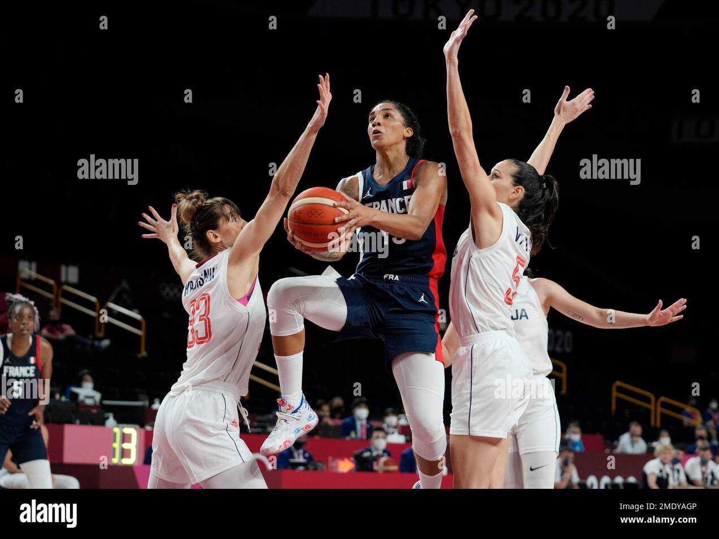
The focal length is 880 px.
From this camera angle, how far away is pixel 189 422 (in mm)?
4354

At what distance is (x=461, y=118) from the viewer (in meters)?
4.51

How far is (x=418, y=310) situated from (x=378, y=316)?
9.0 inches

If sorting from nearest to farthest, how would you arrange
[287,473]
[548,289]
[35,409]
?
1. [548,289]
2. [35,409]
3. [287,473]

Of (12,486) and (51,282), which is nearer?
(12,486)

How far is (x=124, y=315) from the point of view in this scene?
18851mm

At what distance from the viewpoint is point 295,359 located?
4953 millimetres

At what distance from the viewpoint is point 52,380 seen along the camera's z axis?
13321mm

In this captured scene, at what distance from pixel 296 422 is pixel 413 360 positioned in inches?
29.8

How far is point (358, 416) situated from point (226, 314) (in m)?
9.16

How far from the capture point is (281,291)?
486 cm

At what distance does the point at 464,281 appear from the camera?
4.72 meters

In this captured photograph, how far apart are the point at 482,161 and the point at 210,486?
55.5ft

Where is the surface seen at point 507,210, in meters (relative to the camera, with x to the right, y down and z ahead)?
(0.81, -0.33, 4.79)

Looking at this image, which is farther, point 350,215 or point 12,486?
point 12,486

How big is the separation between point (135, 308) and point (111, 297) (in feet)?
3.14

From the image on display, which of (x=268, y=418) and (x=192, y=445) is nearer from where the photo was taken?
(x=192, y=445)

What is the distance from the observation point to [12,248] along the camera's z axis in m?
18.5

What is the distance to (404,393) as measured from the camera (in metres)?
4.88

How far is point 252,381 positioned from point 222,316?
12.6m

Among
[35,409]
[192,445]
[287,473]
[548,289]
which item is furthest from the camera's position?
[287,473]

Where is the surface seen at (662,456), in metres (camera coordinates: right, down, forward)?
(4.23, 2.62, 12.23)

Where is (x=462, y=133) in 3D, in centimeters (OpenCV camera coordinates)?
(53, -70, 452)
